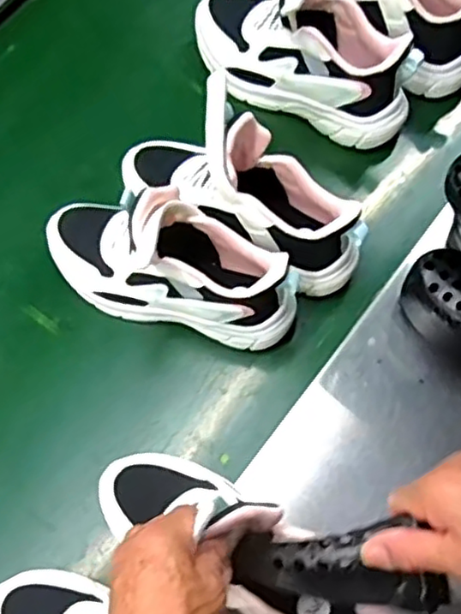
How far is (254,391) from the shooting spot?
2.135 feet

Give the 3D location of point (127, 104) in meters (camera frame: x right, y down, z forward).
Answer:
(-0.116, -0.219, 0.776)

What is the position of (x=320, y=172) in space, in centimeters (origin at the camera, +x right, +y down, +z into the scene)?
(10.7, -15.2, 81.0)

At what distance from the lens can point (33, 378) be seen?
66.3 centimetres

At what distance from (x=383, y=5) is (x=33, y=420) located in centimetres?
56.7

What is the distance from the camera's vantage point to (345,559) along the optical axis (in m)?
0.403

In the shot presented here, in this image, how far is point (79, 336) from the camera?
68.0cm

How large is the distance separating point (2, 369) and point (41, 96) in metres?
0.317

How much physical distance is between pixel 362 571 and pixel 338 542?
24 mm

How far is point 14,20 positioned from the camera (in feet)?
2.714

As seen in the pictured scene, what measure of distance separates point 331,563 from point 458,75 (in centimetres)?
59.7

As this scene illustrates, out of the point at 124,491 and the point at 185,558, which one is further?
the point at 124,491

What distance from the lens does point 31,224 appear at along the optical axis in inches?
28.45

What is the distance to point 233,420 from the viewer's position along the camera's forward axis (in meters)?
0.642

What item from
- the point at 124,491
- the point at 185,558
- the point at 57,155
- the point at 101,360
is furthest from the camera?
the point at 57,155

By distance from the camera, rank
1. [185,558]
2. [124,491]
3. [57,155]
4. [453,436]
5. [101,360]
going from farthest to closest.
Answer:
[57,155], [101,360], [453,436], [124,491], [185,558]

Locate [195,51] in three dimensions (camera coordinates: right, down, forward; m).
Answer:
(-0.040, -0.286, 0.811)

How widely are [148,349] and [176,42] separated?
14.72 inches

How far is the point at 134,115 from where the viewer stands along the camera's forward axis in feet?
2.527

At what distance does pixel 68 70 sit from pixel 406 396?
1.727 feet

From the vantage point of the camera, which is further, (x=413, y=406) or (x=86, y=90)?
(x=86, y=90)

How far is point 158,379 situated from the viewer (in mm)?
662

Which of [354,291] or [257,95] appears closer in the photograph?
[354,291]
